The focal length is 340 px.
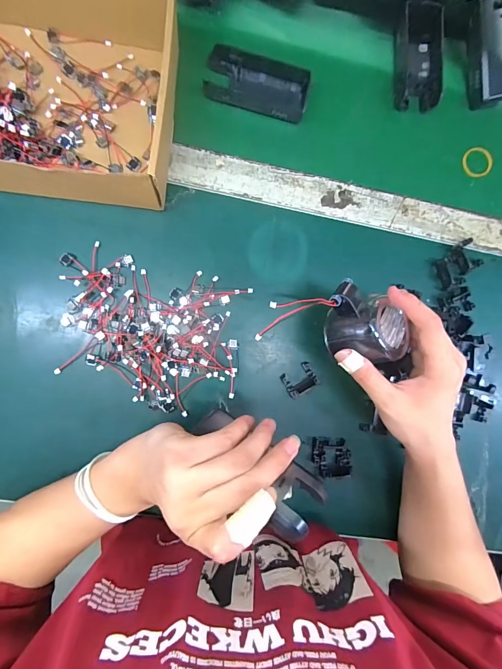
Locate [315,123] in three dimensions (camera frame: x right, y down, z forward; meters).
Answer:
(0.074, -0.241, 0.389)

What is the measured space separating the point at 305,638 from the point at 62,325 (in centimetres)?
33.5

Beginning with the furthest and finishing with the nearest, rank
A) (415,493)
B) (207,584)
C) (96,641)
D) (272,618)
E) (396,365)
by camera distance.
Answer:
(396,365), (415,493), (207,584), (272,618), (96,641)

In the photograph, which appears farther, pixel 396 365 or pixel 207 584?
pixel 396 365

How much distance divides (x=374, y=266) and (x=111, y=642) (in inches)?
15.64

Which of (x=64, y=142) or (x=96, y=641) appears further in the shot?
(x=64, y=142)

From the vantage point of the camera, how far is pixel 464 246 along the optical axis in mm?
392

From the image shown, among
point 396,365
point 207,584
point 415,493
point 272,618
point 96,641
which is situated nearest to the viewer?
point 96,641

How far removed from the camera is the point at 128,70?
0.345 m

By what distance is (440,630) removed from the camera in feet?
0.966

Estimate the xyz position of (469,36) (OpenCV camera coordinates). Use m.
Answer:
(0.243, -0.332, 0.379)

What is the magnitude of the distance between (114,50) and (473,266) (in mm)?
446

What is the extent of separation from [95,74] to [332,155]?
0.267m

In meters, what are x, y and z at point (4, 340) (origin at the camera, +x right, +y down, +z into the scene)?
(-0.251, 0.006, 0.347)

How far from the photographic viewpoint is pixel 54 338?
34.8 cm

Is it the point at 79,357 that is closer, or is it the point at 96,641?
the point at 96,641

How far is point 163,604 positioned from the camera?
251mm

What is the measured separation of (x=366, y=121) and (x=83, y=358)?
41.8cm

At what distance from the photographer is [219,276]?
1.193 ft

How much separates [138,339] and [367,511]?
0.320 m

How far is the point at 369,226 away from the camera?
0.384 meters

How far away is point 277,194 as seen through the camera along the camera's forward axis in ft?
1.213

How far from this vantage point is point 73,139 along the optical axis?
0.337 m
